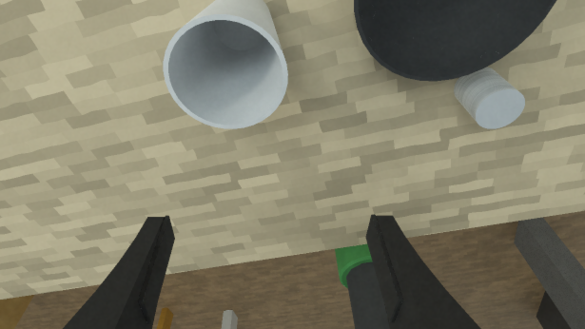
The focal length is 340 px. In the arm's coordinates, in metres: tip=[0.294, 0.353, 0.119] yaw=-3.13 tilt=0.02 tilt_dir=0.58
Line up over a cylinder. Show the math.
Cylinder: at (489, 98)
Going straight down, the gripper lands at: (273, 94)
Error right in the image ≈ 0.175 m
Error up in the image ≈ -0.030 m
Image right, in the arm's axes = (cos(yaw), sin(yaw)) = (cos(-3.13), sin(-3.13)) = (-1.000, -0.012)
Image up, in the arm's axes = (-sin(yaw), cos(yaw)) = (0.012, -1.000)
Move = error right · image right + error up · image up = 0.175 · (-1.000, -0.012) + (-0.030) · (0.012, -1.000) = (-0.175, 0.028) m
Target = tip + move = (0.294, 0.353) + (-0.175, 0.028) = (0.119, 0.381) m
Length of the move = √((-0.175)² + 0.028²) = 0.177 m
Lined up already (within 0.02 m)? 0.177 ≥ 0.02, so no
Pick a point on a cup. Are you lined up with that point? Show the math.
Cup: at (227, 63)
Going straight down, the gripper lands at: (273, 94)
Error right in the image ≈ -0.037 m
Error up in the image ≈ -0.008 m, ignoring height (the point only appears above the landing spot because of the viewpoint)
Image right, in the arm's axes = (cos(yaw), sin(yaw)) = (cos(-3.13), sin(-3.13)) = (-1.000, -0.012)
Image up, in the arm's axes = (-sin(yaw), cos(yaw)) = (0.012, -1.000)
Move = error right · image right + error up · image up = -0.037 · (-1.000, -0.012) + (-0.008) · (0.012, -1.000) = (0.037, 0.008) m
Target = tip + move = (0.294, 0.353) + (0.037, 0.008) = (0.331, 0.361) m
Length of the move = √(0.037² + 0.008²) = 0.038 m
Lined up (within 0.02 m)? 0.038 ≥ 0.02, so no
